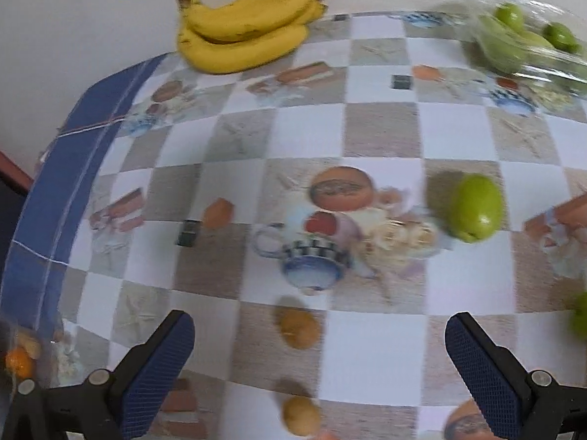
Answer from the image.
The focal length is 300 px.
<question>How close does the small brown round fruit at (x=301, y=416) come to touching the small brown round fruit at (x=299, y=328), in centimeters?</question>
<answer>3.2</answer>
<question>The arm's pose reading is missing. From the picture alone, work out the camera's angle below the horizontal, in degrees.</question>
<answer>61</answer>
